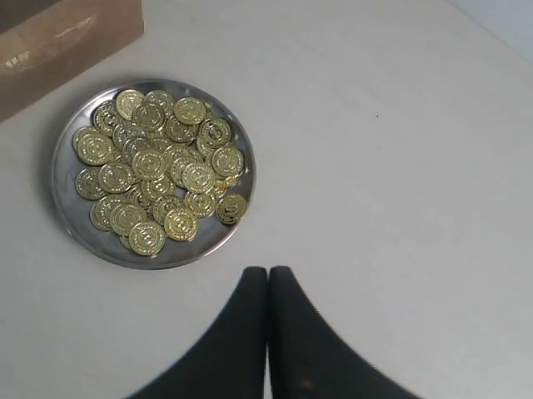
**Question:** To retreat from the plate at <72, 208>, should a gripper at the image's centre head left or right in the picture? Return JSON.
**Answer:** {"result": "right"}

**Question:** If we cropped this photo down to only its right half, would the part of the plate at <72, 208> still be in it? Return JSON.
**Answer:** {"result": "no"}

